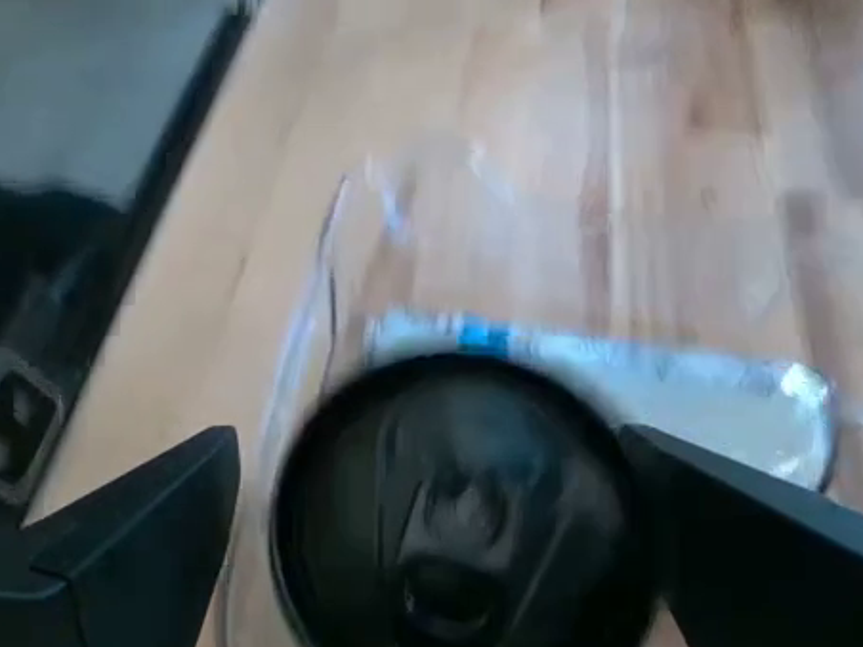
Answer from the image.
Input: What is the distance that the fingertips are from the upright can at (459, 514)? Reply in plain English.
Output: The separation between the fingertips and the upright can at (459, 514) measures 0.020 meters.
